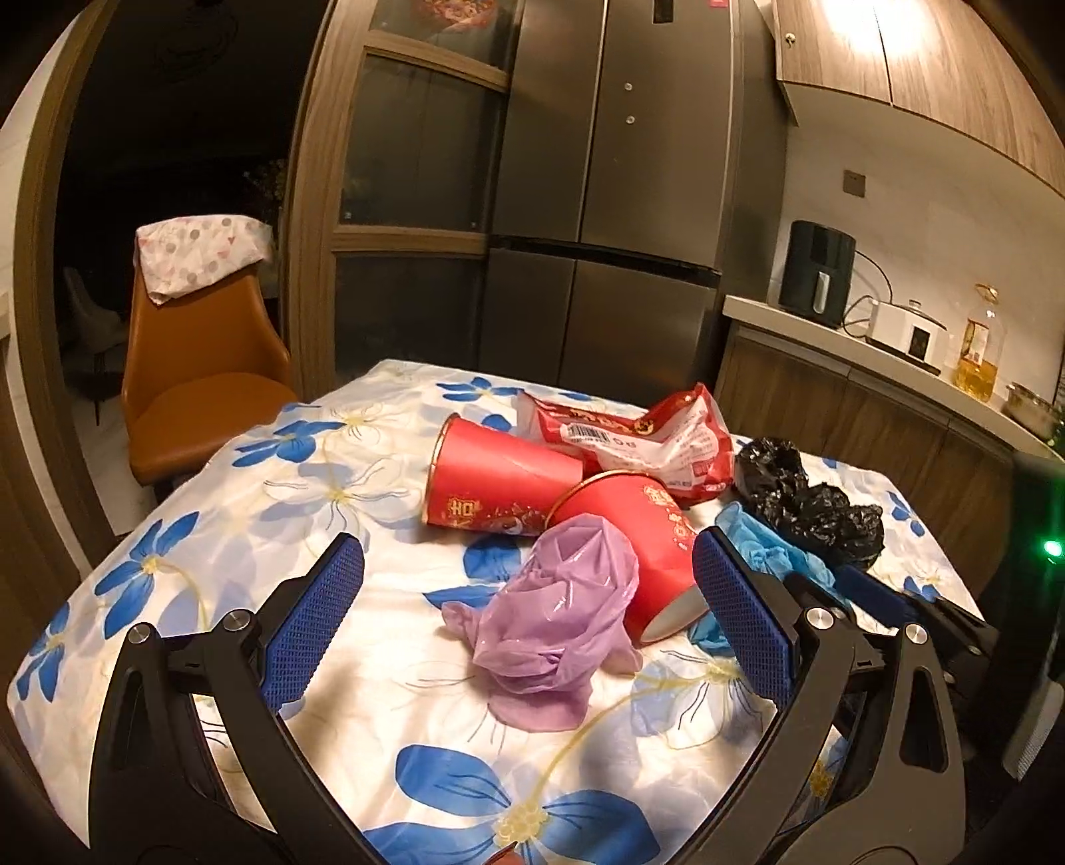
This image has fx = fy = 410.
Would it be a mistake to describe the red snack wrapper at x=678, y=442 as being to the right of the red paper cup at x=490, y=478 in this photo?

No.

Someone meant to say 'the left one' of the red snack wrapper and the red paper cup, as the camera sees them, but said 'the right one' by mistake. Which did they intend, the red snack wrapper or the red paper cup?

The red paper cup.

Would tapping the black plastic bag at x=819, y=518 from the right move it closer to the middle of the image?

Yes.

